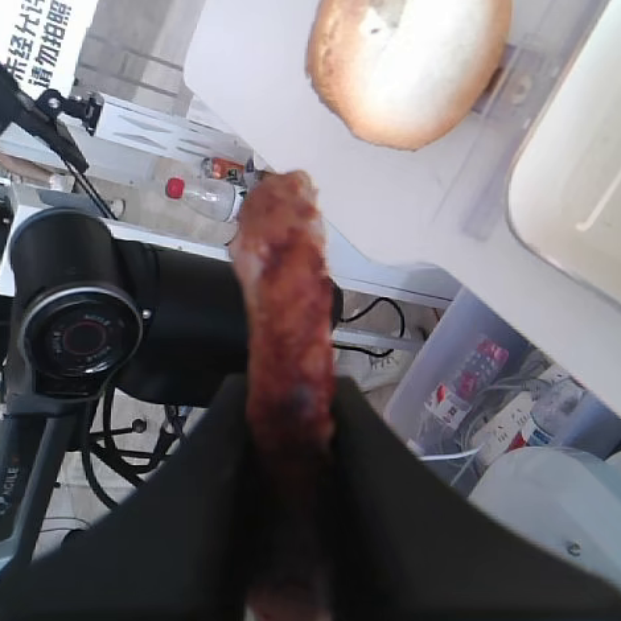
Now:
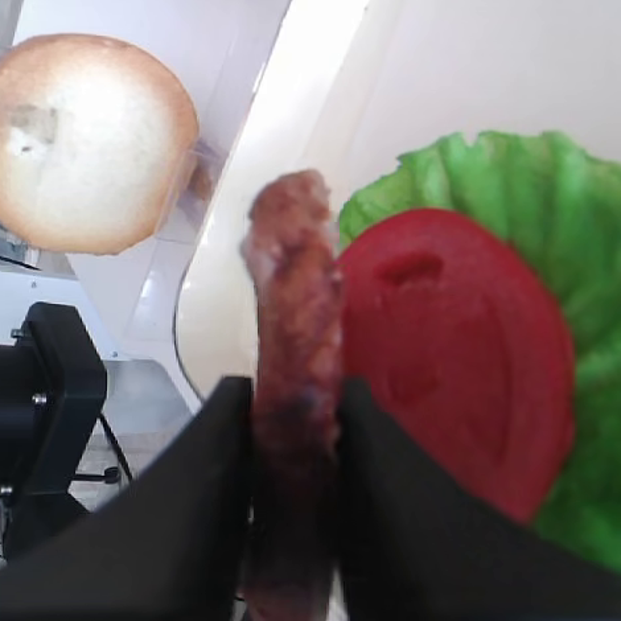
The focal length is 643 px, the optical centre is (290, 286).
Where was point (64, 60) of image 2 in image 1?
out of view
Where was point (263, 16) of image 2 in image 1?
out of view
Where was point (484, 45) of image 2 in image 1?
out of view
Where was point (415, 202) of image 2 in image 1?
out of view
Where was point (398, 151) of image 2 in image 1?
out of view
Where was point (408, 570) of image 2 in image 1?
on the gripper
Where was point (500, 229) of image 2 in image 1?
out of view
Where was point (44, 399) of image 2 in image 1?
hidden
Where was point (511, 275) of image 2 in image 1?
out of view
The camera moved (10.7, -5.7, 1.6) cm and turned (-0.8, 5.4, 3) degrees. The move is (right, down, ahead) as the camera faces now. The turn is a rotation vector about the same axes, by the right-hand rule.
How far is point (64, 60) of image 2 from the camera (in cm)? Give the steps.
Match in image 1: out of view, so can't triangulate
Depth by eye ≈ 24.7 cm
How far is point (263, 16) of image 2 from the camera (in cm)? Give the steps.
Match in image 1: out of view, so can't triangulate
Depth by eye ≈ 26.2 cm
